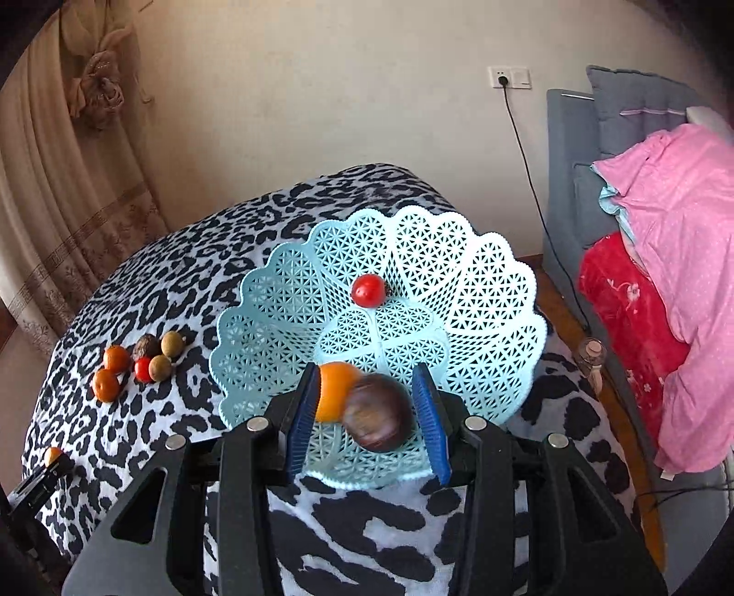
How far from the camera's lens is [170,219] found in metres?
1.046

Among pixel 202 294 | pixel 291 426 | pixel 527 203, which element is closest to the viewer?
pixel 291 426

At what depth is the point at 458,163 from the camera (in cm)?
93.9

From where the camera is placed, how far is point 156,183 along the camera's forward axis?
92.6cm

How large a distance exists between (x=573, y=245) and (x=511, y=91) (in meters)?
0.652

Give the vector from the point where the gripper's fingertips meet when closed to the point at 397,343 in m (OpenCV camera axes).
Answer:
(0.024, -0.005, 0.079)

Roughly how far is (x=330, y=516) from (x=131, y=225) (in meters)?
1.347

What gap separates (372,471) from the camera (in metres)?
0.111

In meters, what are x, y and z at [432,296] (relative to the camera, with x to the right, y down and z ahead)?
(0.057, -0.003, 0.229)

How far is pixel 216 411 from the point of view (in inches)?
7.70

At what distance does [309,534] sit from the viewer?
0.119 m

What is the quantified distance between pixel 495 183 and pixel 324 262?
1023 millimetres

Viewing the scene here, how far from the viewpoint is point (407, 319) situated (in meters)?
0.223

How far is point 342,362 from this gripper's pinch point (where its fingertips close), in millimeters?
43

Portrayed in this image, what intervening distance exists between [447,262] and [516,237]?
113.3 cm

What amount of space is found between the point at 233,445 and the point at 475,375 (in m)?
0.142

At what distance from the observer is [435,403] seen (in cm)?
8.9

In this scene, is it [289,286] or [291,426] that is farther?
[289,286]

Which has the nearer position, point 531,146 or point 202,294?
point 202,294

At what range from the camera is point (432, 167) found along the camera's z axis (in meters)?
0.954

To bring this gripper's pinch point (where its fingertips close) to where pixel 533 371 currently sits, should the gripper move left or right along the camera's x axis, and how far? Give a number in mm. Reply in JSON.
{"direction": "right", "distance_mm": 78}

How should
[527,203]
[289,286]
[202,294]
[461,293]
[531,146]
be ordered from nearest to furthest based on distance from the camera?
[461,293] → [289,286] → [202,294] → [531,146] → [527,203]

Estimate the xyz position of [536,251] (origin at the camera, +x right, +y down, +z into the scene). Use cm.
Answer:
(84.6, -24.1, 117.5)

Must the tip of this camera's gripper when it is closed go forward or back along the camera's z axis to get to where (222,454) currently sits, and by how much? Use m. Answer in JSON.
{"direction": "back", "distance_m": 0.069}

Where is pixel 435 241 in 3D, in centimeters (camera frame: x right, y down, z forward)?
(6.1, -5.0, 22.9)

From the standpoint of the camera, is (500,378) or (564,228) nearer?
(500,378)

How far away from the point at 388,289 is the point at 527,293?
12.5 cm
